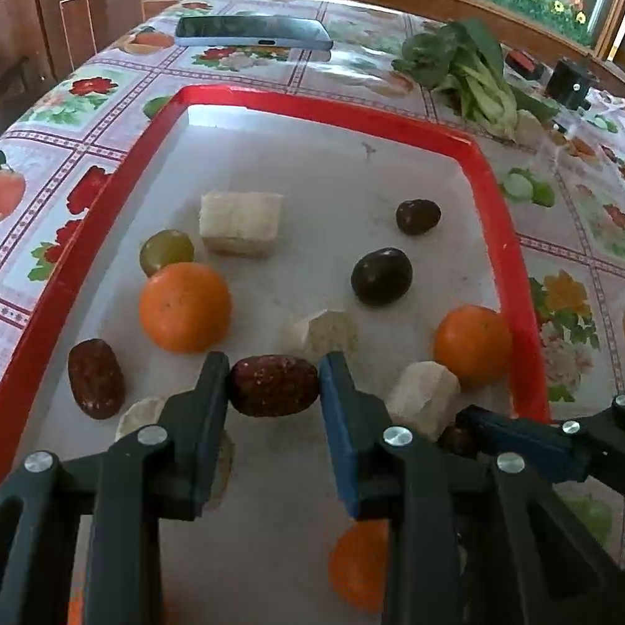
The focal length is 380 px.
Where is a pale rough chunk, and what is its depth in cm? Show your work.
Position in the image: (238, 224)
Opposite edges: (199, 221), (278, 225)
Size in pixels = √((278 - 199)² + (225 - 221)²) = 79 px
True size ≈ 3.5 cm
Depth = focal length × true size / size in pixels = 380 × 3.5 / 79 = 16.8 cm
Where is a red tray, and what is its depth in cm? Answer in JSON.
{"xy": [17, 390], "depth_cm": 11.4}
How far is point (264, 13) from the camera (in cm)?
40.9
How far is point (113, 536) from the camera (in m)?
0.048
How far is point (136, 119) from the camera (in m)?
0.249
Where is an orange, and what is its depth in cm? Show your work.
Position in the image: (186, 305)
Opposite edges: (139, 307), (231, 307)
Size in pixels = 231 - 139 = 92 px
True size ≈ 3.5 cm
Depth = focal length × true size / size in pixels = 380 × 3.5 / 92 = 14.5 cm
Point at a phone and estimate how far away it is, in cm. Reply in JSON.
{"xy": [197, 30], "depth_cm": 34.0}
